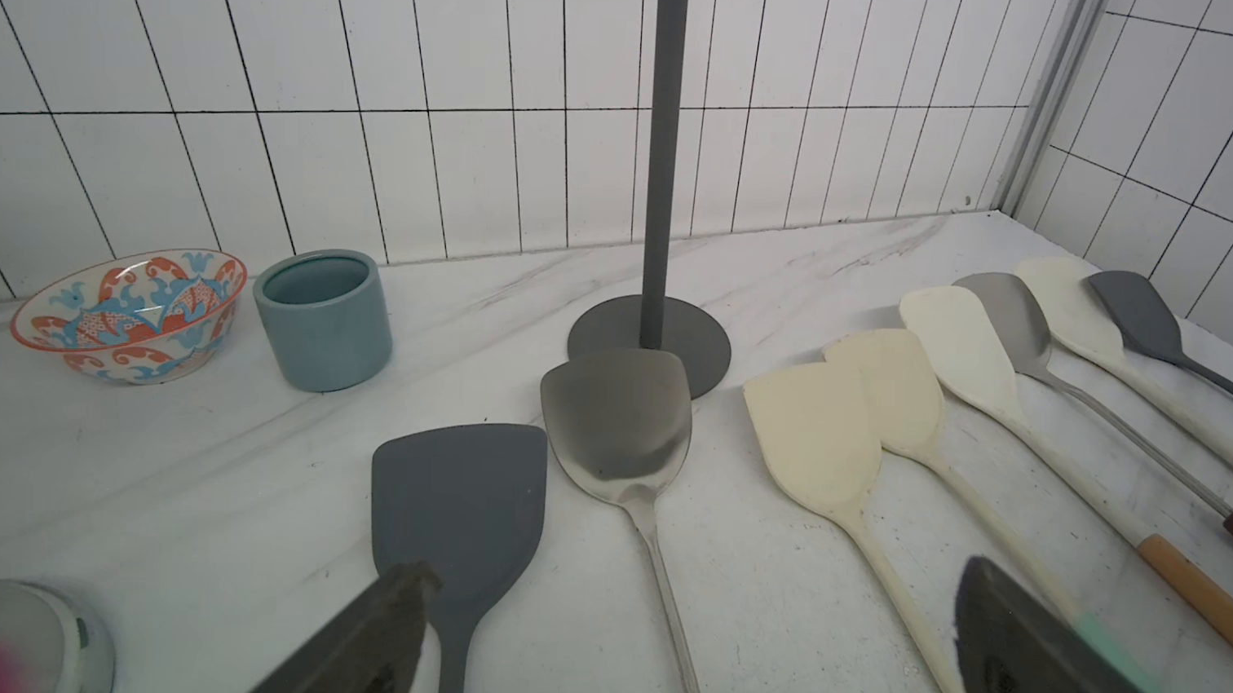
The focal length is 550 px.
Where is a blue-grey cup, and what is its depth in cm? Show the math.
Pixel: (329, 315)
Edge pixels: (308, 253), (341, 387)
Size in the image = √((341 - 308)² + (387 - 253)²) = 138 px
Real size ≈ 9.5 cm
Depth = focal length × real size / size in the image = 550 × 9.5 / 138 = 37.9 cm
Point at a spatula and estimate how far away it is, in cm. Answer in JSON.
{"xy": [454, 481], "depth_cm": 30.4}
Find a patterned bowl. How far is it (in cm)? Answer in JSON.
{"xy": [133, 318], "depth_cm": 39.9}
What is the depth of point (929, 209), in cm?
79.5
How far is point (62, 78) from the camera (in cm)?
41.2
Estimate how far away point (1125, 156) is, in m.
0.68
